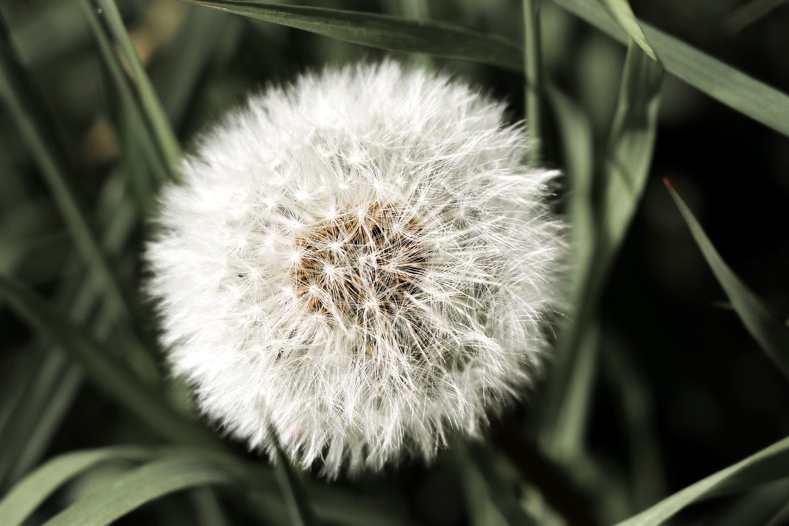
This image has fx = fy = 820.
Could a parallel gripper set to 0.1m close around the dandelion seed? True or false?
True

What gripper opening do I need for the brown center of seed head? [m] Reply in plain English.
I'd put it at 0.014m.

